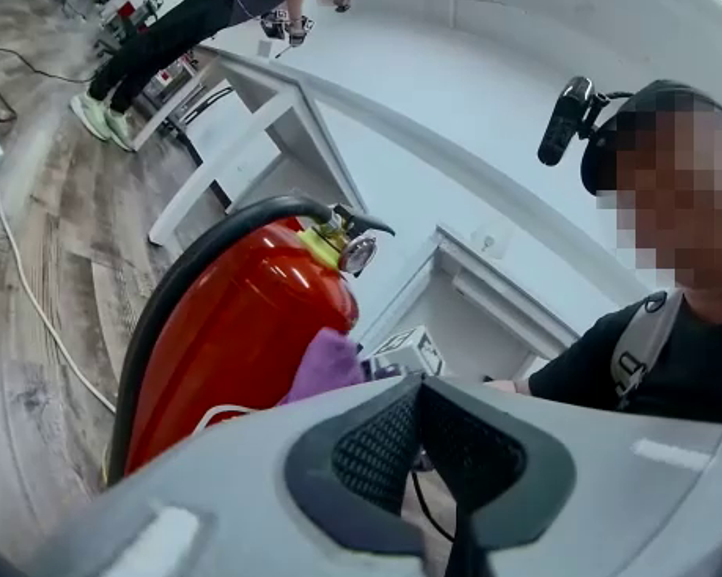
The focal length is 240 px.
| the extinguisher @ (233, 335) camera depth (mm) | 145 |
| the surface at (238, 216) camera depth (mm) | 119 |
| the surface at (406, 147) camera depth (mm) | 1548 |
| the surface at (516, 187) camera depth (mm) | 1189 |
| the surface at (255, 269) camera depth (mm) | 143 |
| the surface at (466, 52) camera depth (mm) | 1453 |
